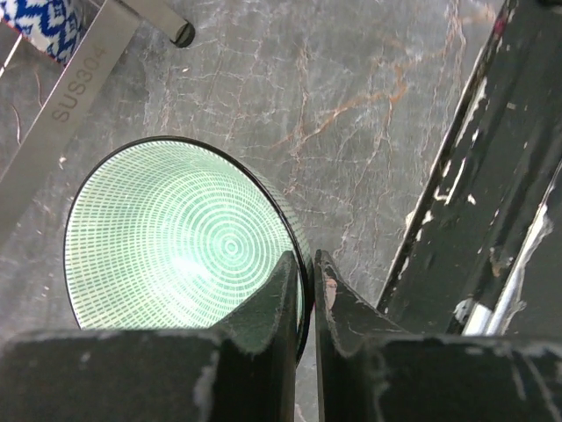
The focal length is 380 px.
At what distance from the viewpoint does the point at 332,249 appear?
0.263 meters

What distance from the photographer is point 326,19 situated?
0.924 feet

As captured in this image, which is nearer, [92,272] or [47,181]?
[92,272]

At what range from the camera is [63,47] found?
296mm

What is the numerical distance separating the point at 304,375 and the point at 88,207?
18.2cm

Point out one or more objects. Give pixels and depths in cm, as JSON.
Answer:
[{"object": "bowl", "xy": [183, 236], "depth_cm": 18.8}]

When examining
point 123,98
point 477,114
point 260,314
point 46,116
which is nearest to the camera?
point 260,314

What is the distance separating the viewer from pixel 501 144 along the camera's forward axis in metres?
0.222

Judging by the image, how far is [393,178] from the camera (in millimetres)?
250

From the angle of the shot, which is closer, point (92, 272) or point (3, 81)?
point (92, 272)

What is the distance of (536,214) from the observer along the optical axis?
0.210 m

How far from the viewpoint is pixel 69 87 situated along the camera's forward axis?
294 millimetres

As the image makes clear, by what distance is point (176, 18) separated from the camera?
1.060 feet

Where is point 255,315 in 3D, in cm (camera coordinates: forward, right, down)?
(8.6, -0.6, 2.3)

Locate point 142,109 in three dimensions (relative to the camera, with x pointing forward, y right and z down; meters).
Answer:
(0.350, -0.123, -0.091)

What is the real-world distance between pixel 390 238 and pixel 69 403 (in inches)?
9.18

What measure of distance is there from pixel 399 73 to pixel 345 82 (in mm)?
38

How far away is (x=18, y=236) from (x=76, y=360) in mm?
446
